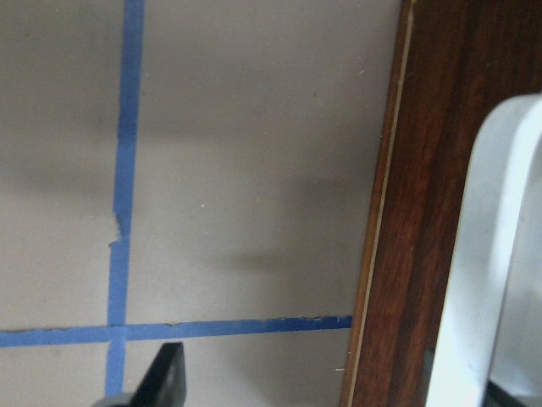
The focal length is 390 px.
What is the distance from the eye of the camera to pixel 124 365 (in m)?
0.230

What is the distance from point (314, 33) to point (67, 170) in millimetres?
161

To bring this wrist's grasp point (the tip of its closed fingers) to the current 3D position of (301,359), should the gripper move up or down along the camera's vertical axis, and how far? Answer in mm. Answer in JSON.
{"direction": "down", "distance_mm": 51}

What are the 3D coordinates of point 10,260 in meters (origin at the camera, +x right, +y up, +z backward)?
(-0.136, -0.031, -0.200)

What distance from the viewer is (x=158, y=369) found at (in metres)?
0.120

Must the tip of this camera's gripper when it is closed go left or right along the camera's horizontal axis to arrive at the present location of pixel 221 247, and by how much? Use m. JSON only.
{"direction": "left", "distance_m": 0.044}

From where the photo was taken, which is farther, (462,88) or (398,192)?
(398,192)

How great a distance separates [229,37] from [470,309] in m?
0.184

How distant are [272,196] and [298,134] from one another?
42mm

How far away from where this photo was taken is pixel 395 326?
243mm

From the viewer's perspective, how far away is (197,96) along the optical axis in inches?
8.65

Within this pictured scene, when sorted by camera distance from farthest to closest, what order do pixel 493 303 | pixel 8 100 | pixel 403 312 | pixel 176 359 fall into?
1. pixel 403 312
2. pixel 8 100
3. pixel 176 359
4. pixel 493 303

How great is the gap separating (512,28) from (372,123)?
0.097 m

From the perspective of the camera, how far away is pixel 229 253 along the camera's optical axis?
0.793 feet

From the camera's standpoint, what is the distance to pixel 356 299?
0.279 metres

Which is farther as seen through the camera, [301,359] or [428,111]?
[301,359]

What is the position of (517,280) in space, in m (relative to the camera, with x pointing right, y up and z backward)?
(0.086, -0.028, -0.139)

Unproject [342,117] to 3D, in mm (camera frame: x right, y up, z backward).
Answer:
(43, 54, -254)

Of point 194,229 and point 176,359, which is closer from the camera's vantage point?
point 176,359

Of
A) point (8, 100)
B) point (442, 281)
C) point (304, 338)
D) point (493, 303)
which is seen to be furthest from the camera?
point (304, 338)

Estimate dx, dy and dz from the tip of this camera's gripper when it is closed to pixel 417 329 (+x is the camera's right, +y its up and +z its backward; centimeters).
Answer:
(7.1, -1.4, -6.7)

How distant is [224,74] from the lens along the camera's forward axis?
22.3 centimetres

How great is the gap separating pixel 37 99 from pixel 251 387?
215mm

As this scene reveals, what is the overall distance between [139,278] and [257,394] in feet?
0.381

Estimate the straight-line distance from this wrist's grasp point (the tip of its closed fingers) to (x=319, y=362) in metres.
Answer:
0.133

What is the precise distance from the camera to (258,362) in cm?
26.2

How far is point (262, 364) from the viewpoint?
26.3 centimetres
